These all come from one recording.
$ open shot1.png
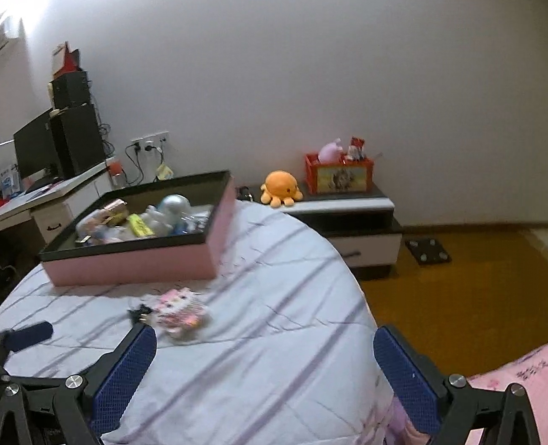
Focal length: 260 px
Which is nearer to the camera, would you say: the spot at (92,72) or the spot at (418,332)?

The spot at (418,332) sits closer.

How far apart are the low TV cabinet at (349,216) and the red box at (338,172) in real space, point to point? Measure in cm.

Estimated: 22.4 cm.

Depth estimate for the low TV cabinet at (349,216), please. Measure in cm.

It's about 116.2 cm away.

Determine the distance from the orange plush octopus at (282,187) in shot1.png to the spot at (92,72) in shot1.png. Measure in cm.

I get 135.4 cm.

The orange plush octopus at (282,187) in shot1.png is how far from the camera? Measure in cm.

The camera is 116.2 cm from the orange plush octopus at (282,187) in shot1.png.

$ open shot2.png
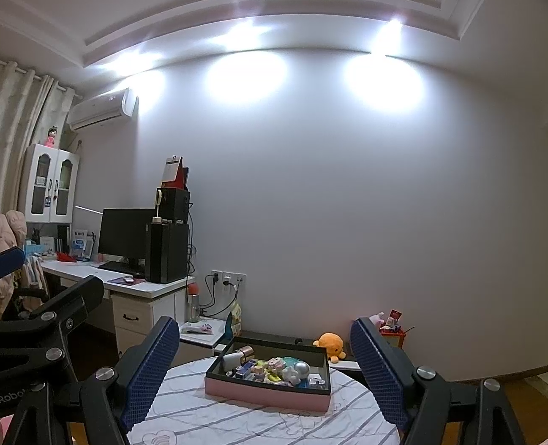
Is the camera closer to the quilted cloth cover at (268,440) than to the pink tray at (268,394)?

yep

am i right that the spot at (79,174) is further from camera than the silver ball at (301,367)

yep

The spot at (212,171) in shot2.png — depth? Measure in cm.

178.0 cm.

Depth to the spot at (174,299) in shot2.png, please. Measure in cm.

145.3 cm, roughly.

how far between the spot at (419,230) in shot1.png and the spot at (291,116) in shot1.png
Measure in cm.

approx 112.0 cm

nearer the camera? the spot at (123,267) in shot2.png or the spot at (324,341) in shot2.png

The closer one is the spot at (324,341) in shot2.png.

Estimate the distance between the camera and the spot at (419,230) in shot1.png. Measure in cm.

Estimated at 159.4 cm.

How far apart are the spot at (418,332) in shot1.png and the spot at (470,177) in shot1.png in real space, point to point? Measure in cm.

About 120.6 cm.

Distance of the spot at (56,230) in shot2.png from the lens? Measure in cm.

194.2 cm.

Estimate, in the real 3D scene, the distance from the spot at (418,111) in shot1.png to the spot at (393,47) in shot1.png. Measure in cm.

~40.4 cm

